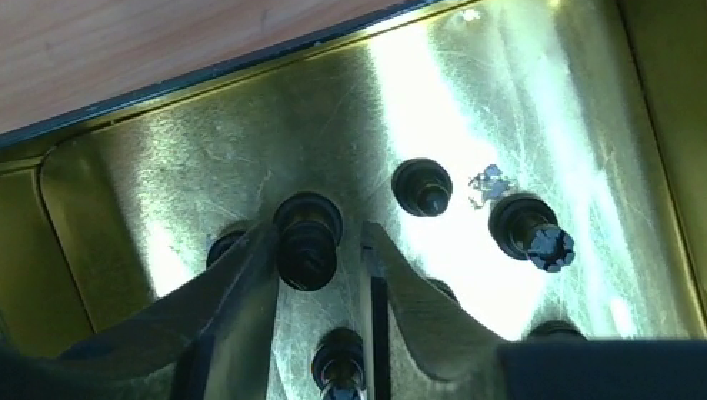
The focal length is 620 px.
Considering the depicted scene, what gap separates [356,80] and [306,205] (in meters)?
0.04

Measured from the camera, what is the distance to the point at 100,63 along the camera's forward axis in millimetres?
170

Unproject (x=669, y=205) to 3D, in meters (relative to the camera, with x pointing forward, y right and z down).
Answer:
(0.174, 0.089, 0.001)

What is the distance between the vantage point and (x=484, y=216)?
0.572 ft

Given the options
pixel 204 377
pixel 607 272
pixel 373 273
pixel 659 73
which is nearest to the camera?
pixel 204 377

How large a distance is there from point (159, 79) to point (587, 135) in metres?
0.12

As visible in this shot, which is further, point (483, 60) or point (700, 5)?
point (483, 60)

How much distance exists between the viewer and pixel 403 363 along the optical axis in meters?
0.07

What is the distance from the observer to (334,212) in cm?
17.2

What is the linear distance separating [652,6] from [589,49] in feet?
0.07

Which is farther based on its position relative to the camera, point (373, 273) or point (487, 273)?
point (487, 273)

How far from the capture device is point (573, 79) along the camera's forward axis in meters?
0.17

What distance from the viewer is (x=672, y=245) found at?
0.18 meters

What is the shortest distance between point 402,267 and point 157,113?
9.2 centimetres

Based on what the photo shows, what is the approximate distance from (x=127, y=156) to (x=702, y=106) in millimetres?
147

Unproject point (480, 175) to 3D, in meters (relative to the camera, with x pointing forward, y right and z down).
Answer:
(0.172, 0.036, -0.007)

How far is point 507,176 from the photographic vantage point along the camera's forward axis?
0.17m

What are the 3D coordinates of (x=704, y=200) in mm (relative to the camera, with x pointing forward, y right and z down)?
(155, 88, 0)

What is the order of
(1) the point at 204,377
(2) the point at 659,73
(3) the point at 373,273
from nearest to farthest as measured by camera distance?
1. (1) the point at 204,377
2. (3) the point at 373,273
3. (2) the point at 659,73

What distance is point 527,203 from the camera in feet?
0.55

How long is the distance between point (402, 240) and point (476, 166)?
0.097 feet

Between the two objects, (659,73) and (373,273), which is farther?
(659,73)

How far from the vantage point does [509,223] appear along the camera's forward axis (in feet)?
0.56
